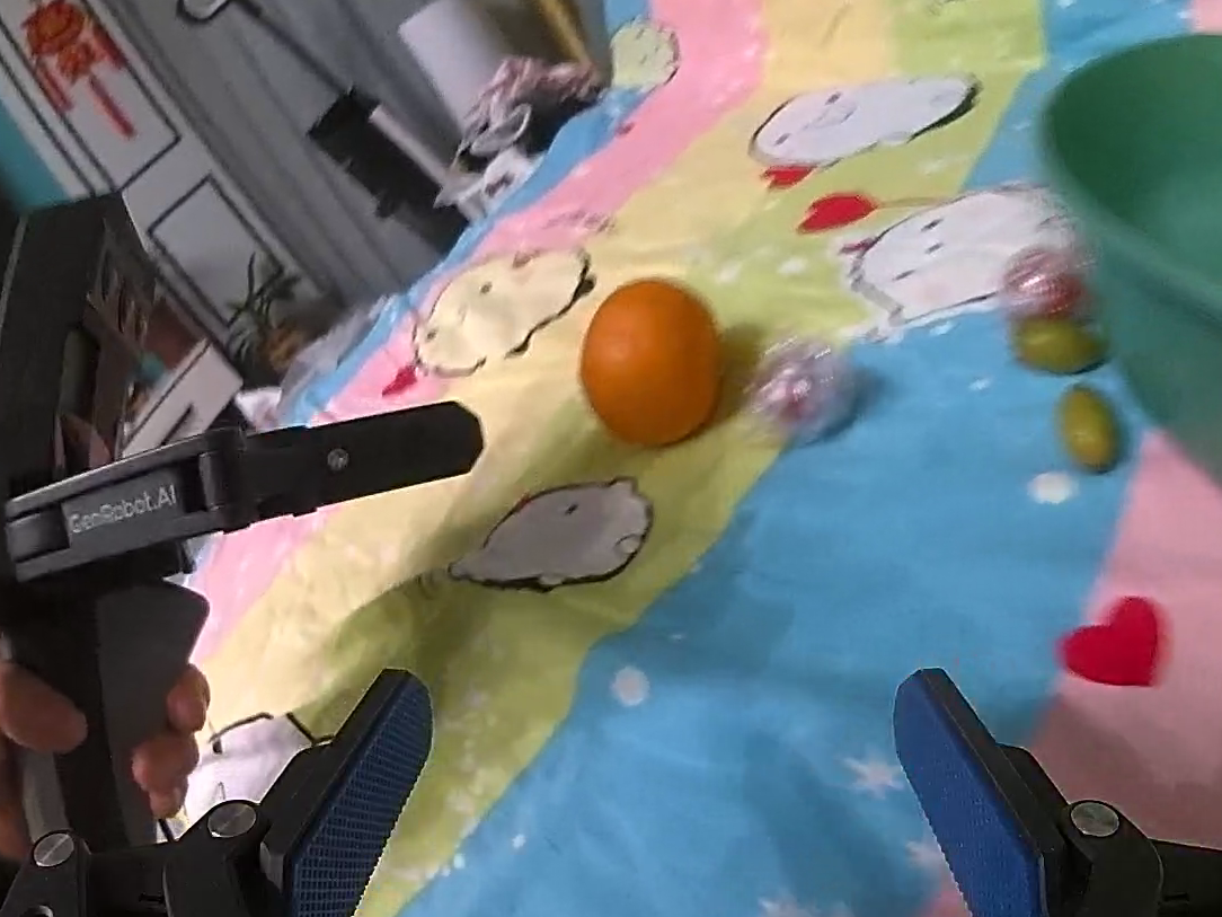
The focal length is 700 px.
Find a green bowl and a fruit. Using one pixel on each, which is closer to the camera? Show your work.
Green bowl: pixel (1187, 152), depth ≈ 19.1 cm
Fruit: pixel (648, 367), depth ≈ 24.3 cm
Compare the depths: 19.1 < 24.3
Closer: green bowl
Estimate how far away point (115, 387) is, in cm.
15.7
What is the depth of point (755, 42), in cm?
52.2
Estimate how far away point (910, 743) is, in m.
0.107
